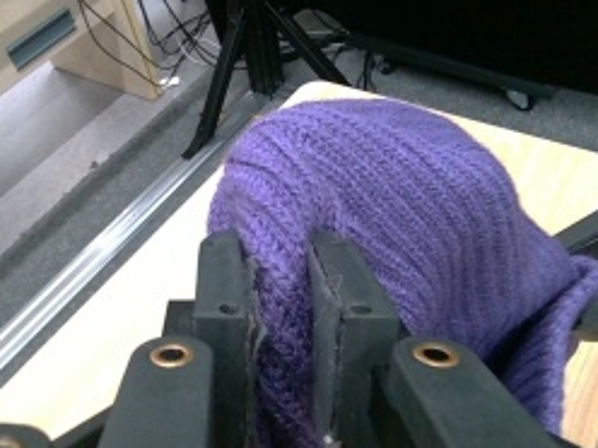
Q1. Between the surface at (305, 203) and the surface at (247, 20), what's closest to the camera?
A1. The surface at (305, 203).

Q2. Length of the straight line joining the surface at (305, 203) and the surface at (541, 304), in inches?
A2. I get 4.7 inches.

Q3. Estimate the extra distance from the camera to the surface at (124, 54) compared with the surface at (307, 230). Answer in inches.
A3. Estimated 58.4 inches.

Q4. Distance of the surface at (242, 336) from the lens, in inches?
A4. About 3.0 inches from the camera.

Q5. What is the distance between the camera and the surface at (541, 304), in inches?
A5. About 7.6 inches.

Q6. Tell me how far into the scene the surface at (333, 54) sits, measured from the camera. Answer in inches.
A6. Close to 71.8 inches.

